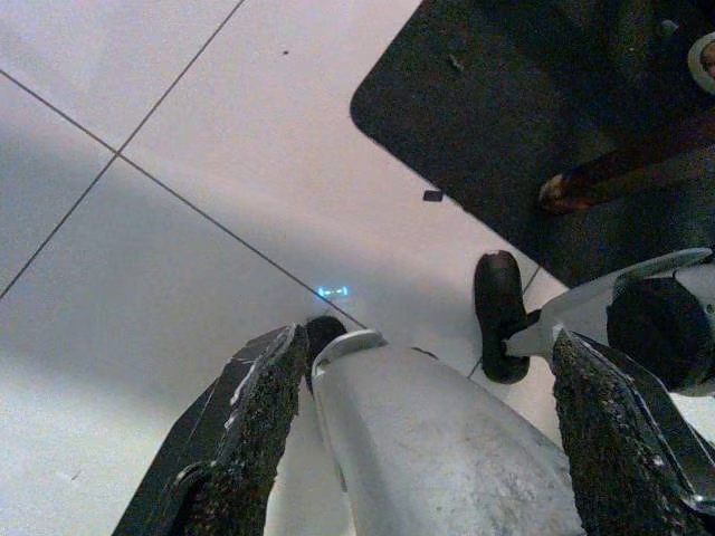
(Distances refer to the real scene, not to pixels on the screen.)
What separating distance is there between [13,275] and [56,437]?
8.59 inches

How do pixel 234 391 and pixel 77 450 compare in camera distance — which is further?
pixel 77 450

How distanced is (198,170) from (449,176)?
14.21 inches

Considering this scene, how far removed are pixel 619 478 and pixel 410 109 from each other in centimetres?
65.5

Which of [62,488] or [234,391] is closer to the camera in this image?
[234,391]

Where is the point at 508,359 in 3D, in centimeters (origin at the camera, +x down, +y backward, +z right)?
(13.5, -67.5, 20.7)

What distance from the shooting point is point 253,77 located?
640 millimetres

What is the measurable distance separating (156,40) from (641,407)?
72.6cm

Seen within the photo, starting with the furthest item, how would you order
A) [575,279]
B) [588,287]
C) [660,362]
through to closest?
[575,279] → [588,287] → [660,362]

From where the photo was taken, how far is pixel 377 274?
661mm

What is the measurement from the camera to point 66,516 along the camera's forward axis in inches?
22.90

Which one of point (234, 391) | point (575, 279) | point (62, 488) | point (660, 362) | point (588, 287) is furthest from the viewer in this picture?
point (575, 279)

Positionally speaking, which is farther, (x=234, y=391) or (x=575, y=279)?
(x=575, y=279)

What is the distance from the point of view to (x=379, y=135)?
0.665 metres

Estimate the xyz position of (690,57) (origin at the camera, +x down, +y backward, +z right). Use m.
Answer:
(-0.363, -0.791, 0.553)

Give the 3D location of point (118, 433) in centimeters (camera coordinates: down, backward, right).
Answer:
(22.0, -59.7, -33.1)

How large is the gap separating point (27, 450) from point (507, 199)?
746mm

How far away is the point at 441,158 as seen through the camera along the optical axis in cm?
68.2

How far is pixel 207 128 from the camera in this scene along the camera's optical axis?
2.062ft

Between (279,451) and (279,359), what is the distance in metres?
0.021

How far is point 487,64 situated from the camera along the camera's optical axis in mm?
697

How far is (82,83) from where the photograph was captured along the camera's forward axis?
60.8cm

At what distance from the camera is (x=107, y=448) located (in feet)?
1.947
